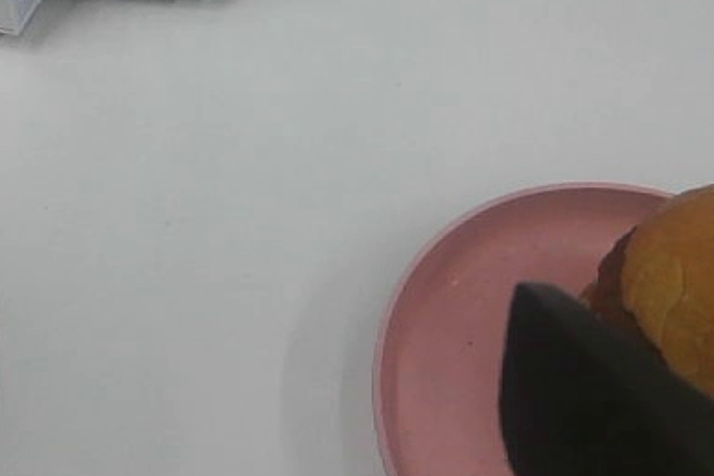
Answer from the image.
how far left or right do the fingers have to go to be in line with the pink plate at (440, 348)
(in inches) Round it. 3in right
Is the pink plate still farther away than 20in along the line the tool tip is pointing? no
